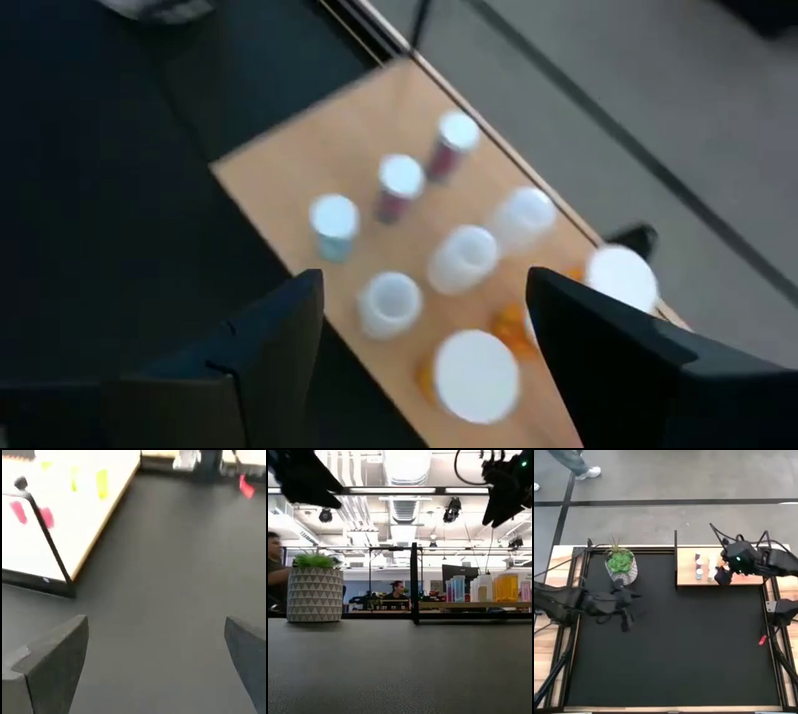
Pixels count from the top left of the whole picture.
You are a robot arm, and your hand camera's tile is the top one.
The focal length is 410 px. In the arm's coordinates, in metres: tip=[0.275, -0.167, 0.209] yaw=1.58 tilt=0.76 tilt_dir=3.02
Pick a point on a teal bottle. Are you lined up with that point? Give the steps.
Teal bottle: at (335, 224)
Spot straight below the gripper: (383, 349)
Offset right in the picture ≈ -0.032 m
Offset up in the picture ≈ 0.061 m
Picture right, in the arm's axes = (cos(yaw), sin(yaw)) = (cos(1.58), sin(1.58)) = (-0.009, 1.000)
Picture up, in the arm's axes = (-sin(yaw), cos(yaw)) = (-1.000, -0.009)
Move = offset right × picture right + offset up × picture up = -0.032 × (-0.009, 1.000) + 0.061 × (-1.000, -0.009) = (-0.061, -0.033) m
Goal = tip + move = (0.275, -0.167) + (-0.061, -0.033) = (0.214, -0.200) m
Distance to move = √((-0.061)² + (-0.033)²) = 0.069 m
Lined up (within 0.02 m)? 0.069 ≥ 0.02, so no
